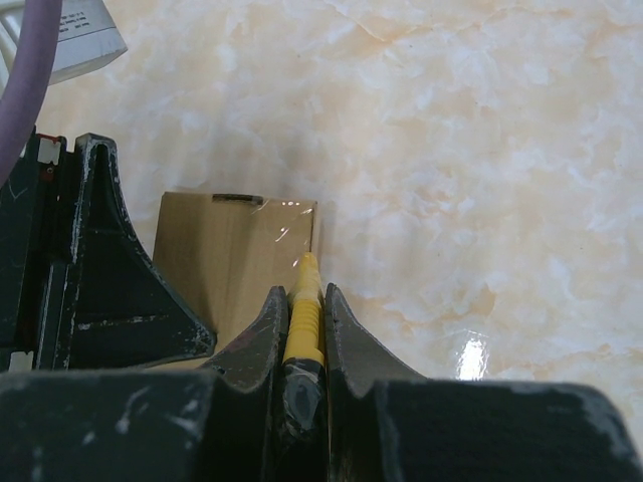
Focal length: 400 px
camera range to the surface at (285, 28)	30.1 centimeters.
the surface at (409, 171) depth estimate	27.4 centimeters.
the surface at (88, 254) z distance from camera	16.1 centimeters.
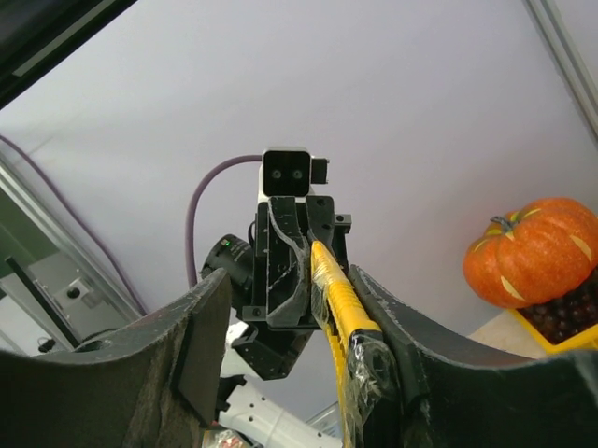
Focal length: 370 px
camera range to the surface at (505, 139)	75.5 centimeters.
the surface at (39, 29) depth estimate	207.7 centimeters.
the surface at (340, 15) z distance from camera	68.0 centimeters.
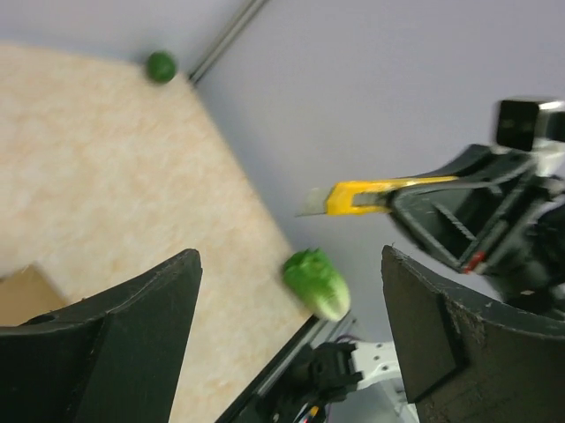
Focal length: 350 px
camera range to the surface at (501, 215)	25.5 centimeters.
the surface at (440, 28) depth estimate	67.7 centimeters.
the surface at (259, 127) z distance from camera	91.5 centimeters.
